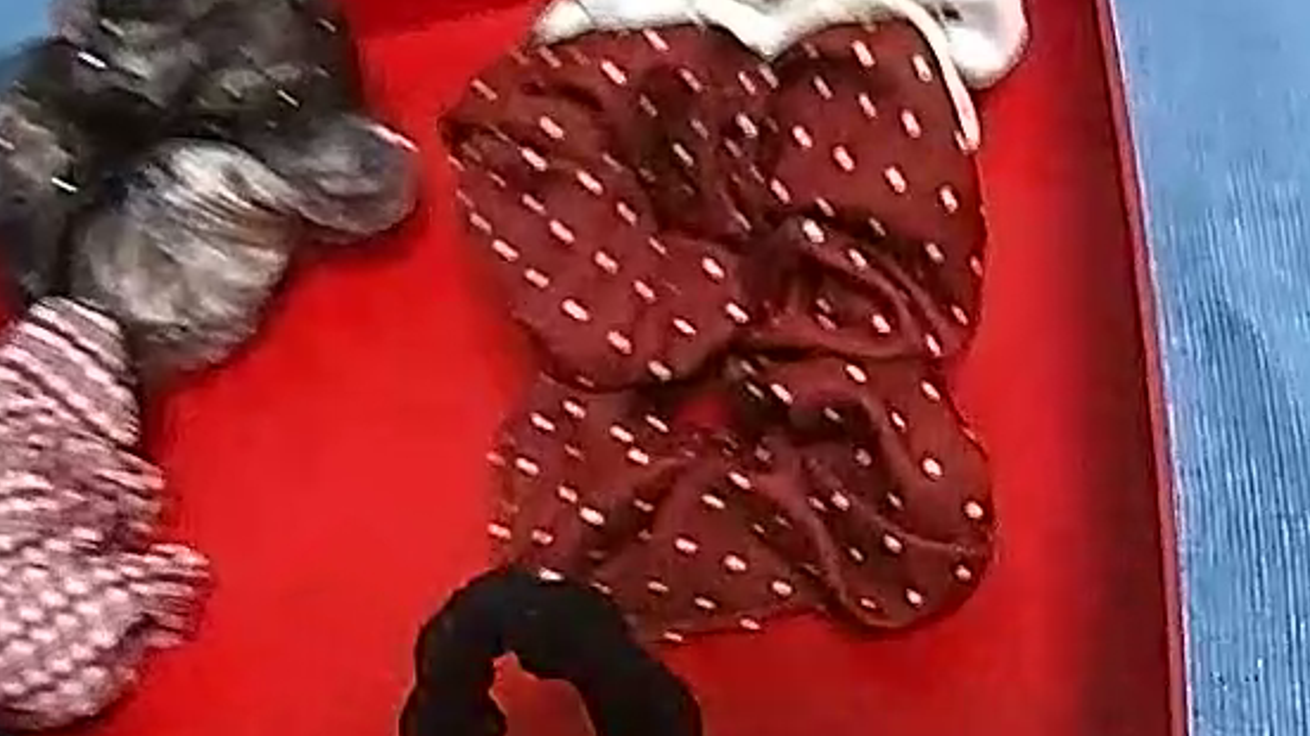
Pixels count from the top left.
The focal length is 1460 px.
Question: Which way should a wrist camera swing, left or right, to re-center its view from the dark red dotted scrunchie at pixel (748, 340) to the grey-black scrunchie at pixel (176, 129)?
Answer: left

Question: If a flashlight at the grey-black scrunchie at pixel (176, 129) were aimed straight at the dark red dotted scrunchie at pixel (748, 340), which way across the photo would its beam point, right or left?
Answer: right

